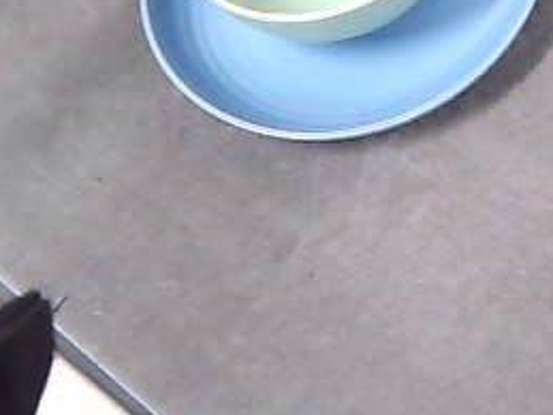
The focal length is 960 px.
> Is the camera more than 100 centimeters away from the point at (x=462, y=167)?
no
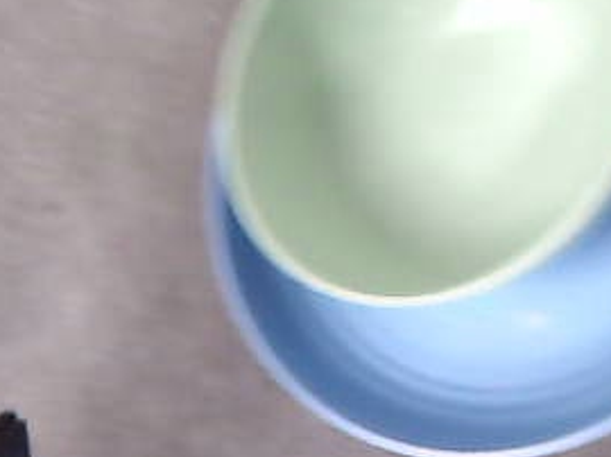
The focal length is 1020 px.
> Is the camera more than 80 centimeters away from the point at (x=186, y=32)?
no
